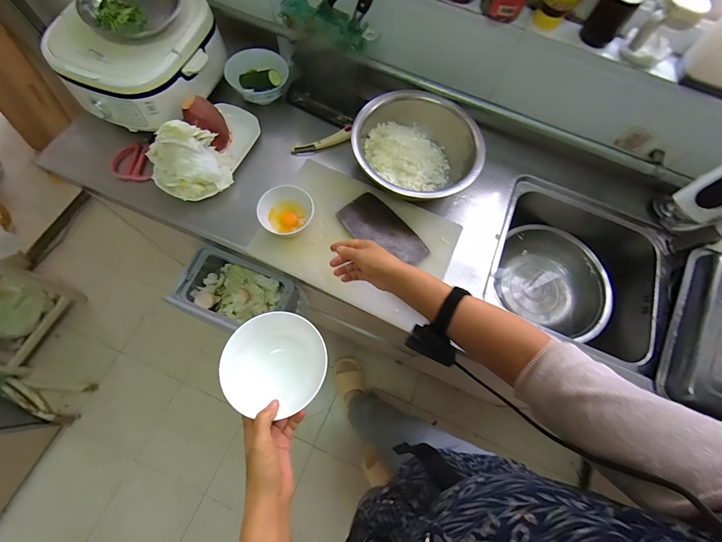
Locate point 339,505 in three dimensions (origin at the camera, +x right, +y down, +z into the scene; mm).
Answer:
(-88, 955, 1273)

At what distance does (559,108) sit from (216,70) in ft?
2.889

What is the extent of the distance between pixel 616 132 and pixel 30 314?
2357 mm

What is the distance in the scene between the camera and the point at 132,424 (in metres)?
1.393

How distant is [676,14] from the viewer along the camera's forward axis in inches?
22.30

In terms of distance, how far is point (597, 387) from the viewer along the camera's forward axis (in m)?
0.302

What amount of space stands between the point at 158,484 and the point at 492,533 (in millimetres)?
1605

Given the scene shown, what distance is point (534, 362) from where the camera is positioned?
36.3 centimetres

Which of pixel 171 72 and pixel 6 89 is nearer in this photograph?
pixel 171 72

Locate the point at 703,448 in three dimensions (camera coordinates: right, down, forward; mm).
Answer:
(249, 129, 226)

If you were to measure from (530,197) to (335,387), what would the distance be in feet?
3.497

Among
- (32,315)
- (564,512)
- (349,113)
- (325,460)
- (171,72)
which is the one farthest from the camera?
(32,315)

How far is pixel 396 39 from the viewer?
2.657 feet

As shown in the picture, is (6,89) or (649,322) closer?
(649,322)

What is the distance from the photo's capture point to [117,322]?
1.528 meters

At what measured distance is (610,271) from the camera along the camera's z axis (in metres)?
0.862

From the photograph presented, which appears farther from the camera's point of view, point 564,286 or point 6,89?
point 6,89

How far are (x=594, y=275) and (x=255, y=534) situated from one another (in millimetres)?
963

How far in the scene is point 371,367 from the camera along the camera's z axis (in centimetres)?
136.9

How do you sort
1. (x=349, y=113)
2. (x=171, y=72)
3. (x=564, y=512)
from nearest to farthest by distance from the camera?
(x=564, y=512) → (x=171, y=72) → (x=349, y=113)

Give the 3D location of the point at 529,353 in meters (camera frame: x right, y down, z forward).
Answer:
(0.207, 0.102, 0.384)

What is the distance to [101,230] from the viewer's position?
5.464 ft

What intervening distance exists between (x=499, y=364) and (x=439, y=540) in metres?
0.215
